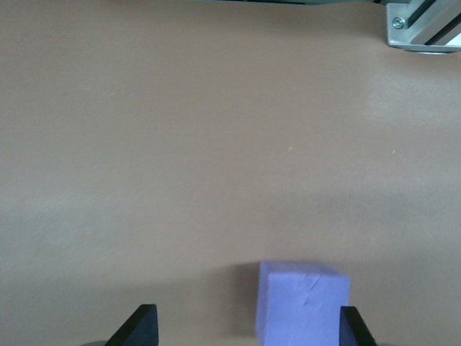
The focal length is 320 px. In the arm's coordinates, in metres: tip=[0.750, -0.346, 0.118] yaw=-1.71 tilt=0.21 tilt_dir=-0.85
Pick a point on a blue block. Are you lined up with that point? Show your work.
Blue block: at (301, 295)
Spot straight below the gripper: (238, 283)
Error right in the picture: about 0.042 m
Error up in the picture: about 0.000 m
Picture right, in the arm's axes = (cos(yaw), sin(yaw)) = (cos(-1.71), sin(-1.71)) = (-0.139, -0.990)
Picture up, in the arm's axes = (-sin(yaw), cos(yaw)) = (0.990, -0.139)
Move = error right * picture right + error up * picture up = 0.042 * (-0.139, -0.990) + 0.000 * (0.990, -0.139) = (-0.006, -0.042) m
Target = tip + move = (0.750, -0.346) + (-0.006, -0.042) = (0.744, -0.388) m
Length of the move = sqrt((-0.006)^2 + (-0.042)^2) = 0.042 m
Lined up (within 0.02 m)? 0.042 >= 0.02, so no
